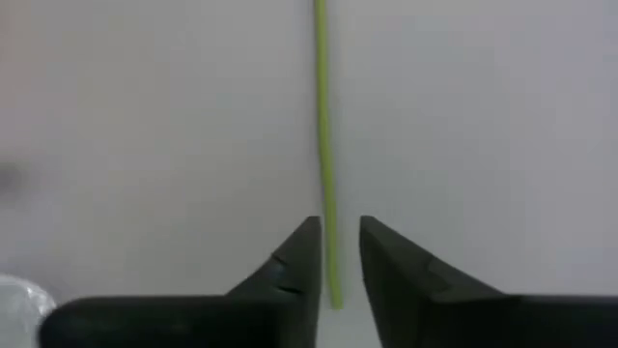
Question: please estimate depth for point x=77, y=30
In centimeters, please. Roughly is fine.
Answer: 12 centimeters

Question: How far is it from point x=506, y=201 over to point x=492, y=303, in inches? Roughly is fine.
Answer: 4 inches

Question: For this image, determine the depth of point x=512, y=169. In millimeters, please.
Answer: 135 millimeters

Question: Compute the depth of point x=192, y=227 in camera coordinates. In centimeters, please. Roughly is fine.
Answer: 13 centimeters

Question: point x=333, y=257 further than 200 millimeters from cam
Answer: no

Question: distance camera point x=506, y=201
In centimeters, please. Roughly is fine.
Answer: 14 centimeters

